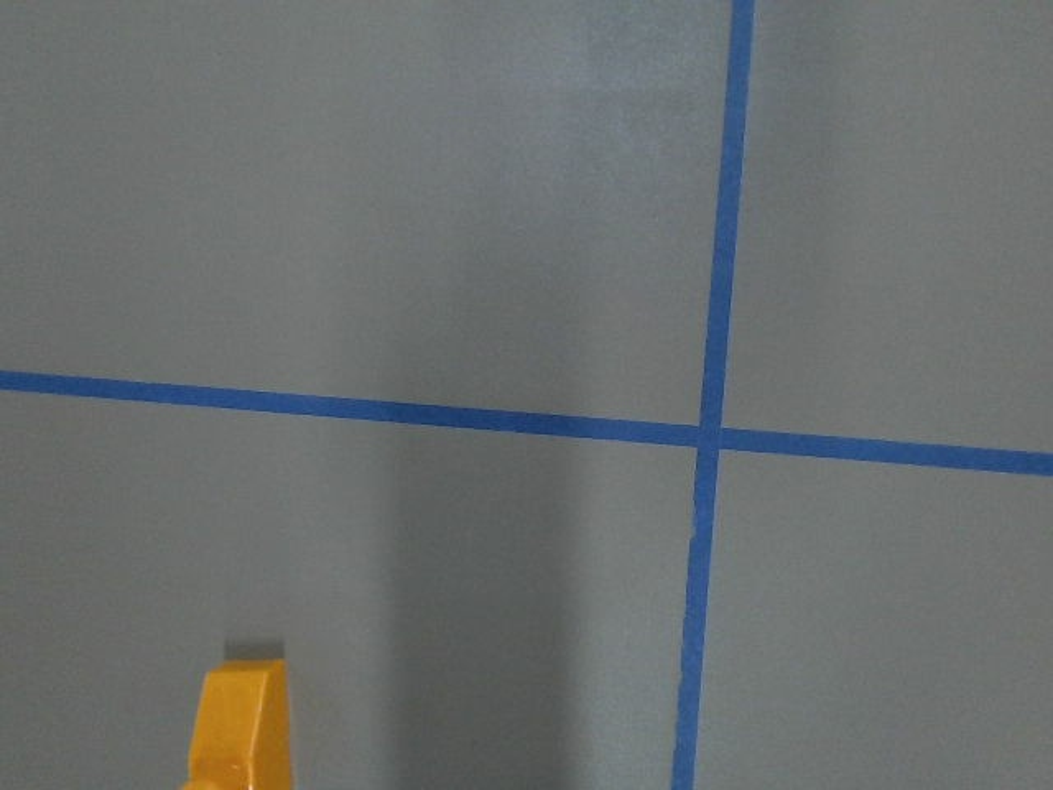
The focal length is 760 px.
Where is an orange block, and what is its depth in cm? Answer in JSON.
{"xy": [241, 728], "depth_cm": 34.1}
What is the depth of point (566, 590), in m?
0.36
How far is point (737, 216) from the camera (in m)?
0.35
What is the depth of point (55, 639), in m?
0.39
